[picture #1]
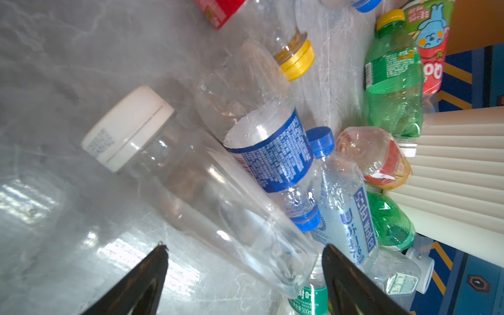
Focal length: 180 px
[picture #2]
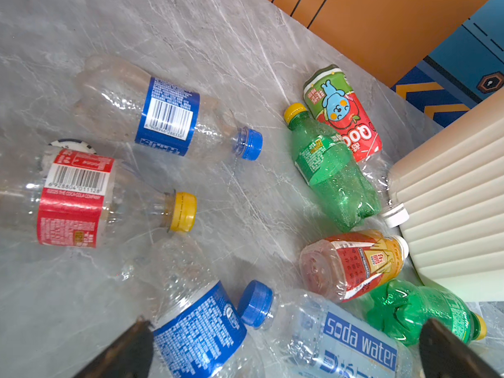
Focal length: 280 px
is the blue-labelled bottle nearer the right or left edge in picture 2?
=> left
